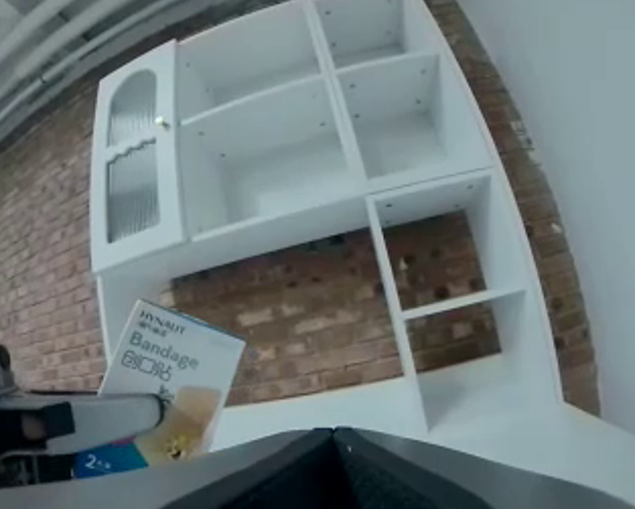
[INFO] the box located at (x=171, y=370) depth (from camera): 20.6 cm
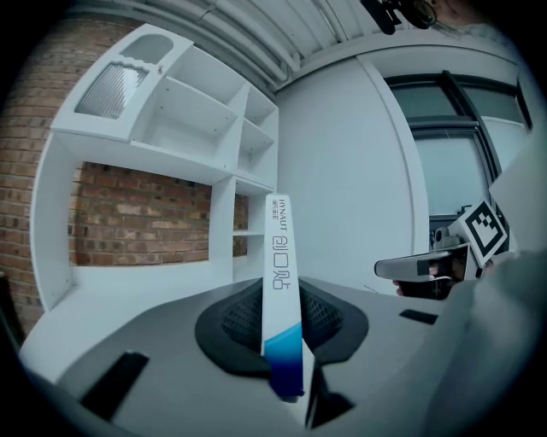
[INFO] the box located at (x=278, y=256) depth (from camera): 9.6 cm
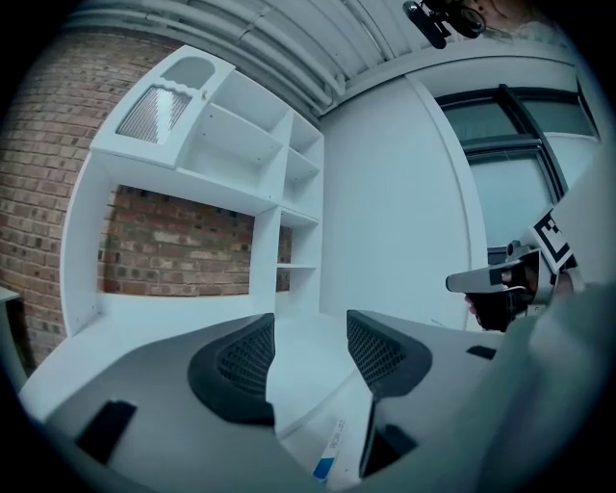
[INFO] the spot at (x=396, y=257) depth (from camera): 80.6 cm
